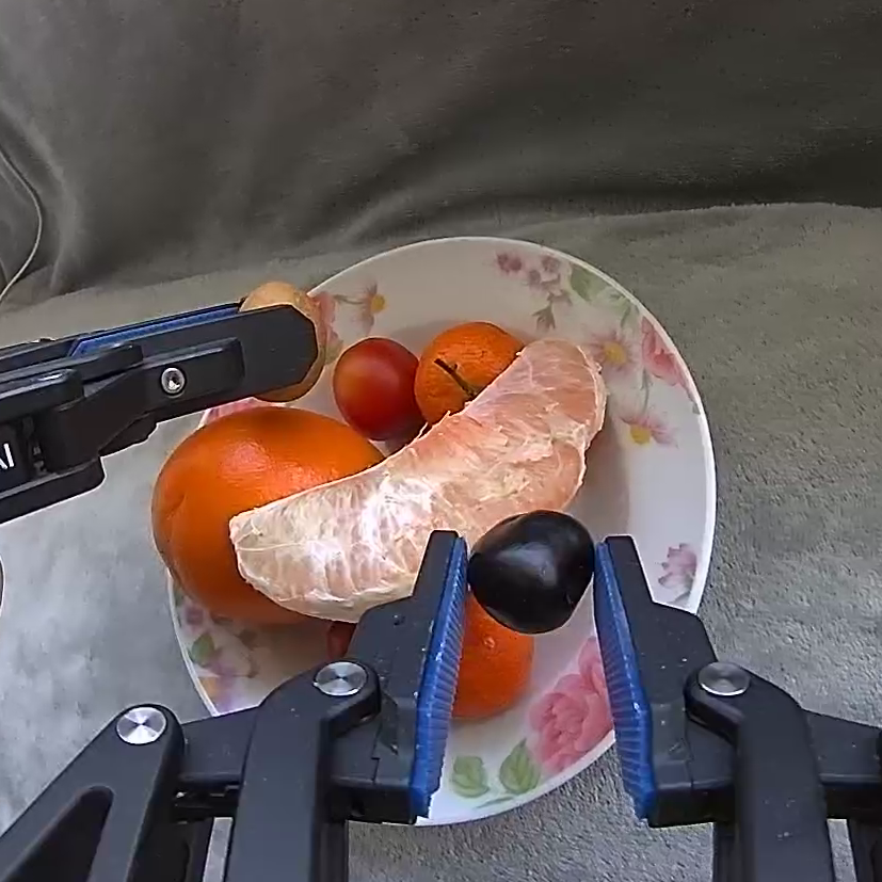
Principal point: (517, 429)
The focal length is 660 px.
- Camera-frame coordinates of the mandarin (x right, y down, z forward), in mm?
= (-18, -7, 184)
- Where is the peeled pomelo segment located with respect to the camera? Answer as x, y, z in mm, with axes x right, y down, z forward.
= (-20, 24, 146)
